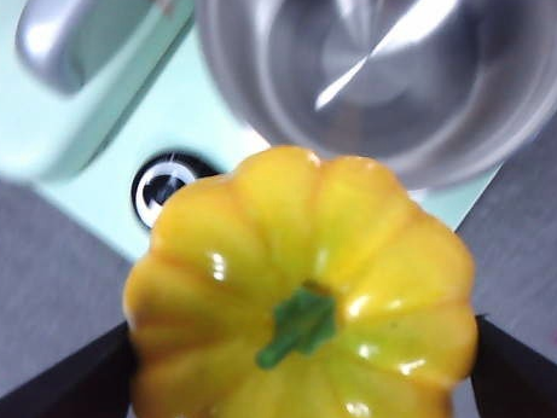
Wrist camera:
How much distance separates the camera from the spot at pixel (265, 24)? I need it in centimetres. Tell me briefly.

Looks like 25.8 cm.

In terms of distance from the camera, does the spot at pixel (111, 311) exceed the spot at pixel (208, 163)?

yes

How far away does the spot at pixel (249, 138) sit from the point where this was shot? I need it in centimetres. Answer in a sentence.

I'd say 30.5 cm.

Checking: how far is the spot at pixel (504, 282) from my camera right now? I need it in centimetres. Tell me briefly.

Roughly 35.0 cm.

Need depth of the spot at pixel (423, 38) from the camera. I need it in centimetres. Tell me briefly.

Somewhere near 26.8 cm.

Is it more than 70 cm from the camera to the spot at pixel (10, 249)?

no

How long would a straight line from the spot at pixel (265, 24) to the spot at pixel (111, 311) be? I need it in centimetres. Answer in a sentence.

My estimate is 21.5 cm.

